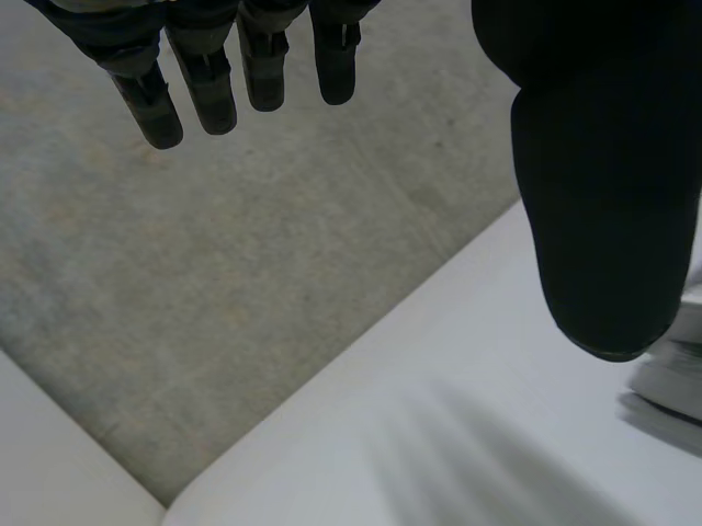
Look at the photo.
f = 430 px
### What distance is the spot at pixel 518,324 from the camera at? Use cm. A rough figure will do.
about 41 cm

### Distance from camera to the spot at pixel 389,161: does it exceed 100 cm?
no

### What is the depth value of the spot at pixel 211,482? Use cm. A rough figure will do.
about 58 cm

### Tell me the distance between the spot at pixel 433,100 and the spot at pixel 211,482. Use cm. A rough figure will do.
about 64 cm

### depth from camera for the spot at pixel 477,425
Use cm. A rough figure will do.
about 33 cm

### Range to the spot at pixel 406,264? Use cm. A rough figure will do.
about 67 cm

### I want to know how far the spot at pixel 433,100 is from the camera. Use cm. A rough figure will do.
about 66 cm

